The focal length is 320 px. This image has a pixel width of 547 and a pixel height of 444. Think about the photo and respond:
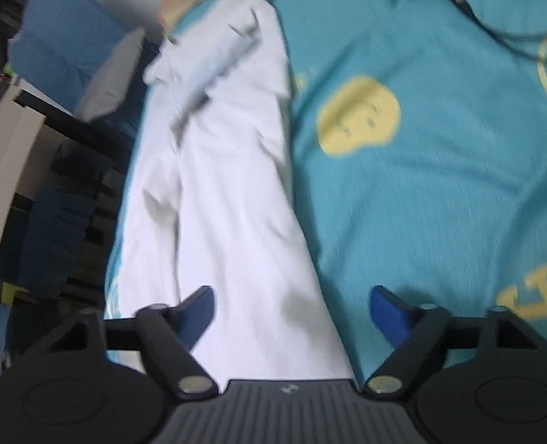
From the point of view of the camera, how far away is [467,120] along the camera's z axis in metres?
0.180

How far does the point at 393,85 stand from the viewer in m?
0.222

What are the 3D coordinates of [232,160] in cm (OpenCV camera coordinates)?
(-3.7, -5.5, 28.2)

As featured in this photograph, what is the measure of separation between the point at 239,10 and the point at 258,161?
12.63 inches

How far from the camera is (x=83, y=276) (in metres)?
1.118

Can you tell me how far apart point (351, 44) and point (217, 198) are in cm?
18.6

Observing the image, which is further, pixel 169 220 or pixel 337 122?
pixel 169 220

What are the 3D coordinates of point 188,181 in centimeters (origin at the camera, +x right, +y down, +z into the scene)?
(-8.5, -4.0, 31.7)

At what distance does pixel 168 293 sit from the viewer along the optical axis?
0.914 ft

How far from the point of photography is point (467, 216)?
160 mm

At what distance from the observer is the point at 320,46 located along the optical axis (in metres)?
0.288

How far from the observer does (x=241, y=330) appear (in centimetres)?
21.0

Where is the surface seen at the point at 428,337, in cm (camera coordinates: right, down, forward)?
(4.2, 3.2, 7.7)

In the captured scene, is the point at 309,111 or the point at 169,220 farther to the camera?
the point at 169,220

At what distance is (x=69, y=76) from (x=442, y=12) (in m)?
1.538

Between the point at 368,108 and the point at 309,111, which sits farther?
the point at 309,111

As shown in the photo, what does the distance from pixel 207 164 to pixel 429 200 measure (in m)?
0.209

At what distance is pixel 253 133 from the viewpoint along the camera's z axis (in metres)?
0.264

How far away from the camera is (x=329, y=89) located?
0.253 meters

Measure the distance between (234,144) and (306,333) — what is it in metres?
0.180

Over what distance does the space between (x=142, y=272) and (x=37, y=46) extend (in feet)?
4.628

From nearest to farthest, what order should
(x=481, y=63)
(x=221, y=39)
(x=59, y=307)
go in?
1. (x=481, y=63)
2. (x=221, y=39)
3. (x=59, y=307)

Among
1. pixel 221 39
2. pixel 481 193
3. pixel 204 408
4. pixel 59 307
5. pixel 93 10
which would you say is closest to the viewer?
pixel 204 408
